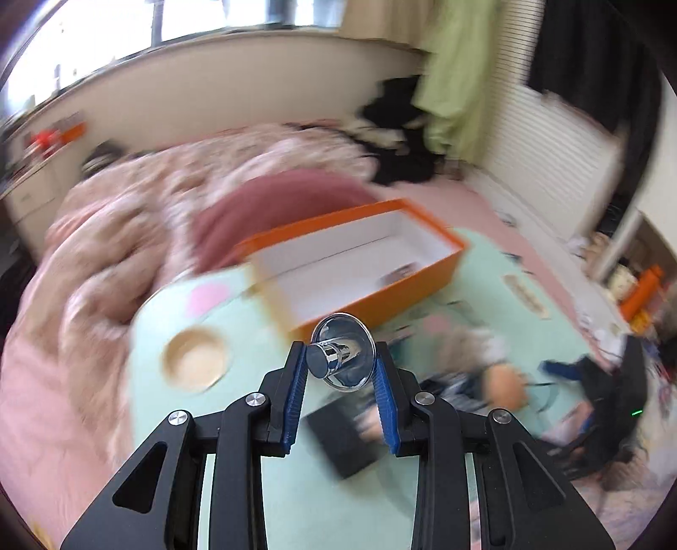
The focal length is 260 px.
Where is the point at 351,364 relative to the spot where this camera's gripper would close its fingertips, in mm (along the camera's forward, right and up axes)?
(-11, 8, 0)

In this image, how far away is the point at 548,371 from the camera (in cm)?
23.7

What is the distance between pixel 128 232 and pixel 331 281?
0.425 meters

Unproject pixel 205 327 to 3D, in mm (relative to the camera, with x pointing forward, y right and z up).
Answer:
(261, -145, -41)

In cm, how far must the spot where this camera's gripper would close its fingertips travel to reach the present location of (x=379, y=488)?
14.5

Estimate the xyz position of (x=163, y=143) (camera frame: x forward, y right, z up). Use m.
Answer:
(0.933, -0.868, 0.751)

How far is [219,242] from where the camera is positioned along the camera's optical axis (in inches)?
13.90

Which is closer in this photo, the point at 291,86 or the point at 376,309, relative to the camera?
the point at 376,309

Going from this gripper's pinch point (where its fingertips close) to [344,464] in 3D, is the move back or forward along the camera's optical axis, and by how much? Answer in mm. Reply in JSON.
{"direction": "forward", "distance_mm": 52}

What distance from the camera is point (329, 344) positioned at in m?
0.120

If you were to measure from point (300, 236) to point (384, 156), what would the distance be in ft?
2.929

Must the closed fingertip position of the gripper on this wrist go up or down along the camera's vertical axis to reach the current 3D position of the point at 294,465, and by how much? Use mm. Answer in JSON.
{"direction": "down", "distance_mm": 111}

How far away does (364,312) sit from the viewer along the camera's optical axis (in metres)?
0.238

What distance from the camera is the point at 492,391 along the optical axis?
198 millimetres

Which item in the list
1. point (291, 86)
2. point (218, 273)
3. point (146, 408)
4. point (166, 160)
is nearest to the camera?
point (146, 408)

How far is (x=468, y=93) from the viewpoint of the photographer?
0.650m

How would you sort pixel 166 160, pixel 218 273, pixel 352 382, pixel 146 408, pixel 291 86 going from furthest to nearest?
pixel 291 86, pixel 166 160, pixel 218 273, pixel 146 408, pixel 352 382

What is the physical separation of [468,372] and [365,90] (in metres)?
1.353

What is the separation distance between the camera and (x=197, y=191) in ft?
2.003

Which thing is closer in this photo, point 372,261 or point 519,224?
point 372,261

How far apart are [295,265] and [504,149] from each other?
0.928m

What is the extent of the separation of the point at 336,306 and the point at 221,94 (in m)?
1.230

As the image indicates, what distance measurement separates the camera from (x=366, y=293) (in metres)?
0.305

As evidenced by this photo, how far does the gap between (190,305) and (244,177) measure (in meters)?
0.416

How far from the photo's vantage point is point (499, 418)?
63mm

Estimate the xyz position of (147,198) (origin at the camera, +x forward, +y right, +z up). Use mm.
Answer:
(435, -419, 207)
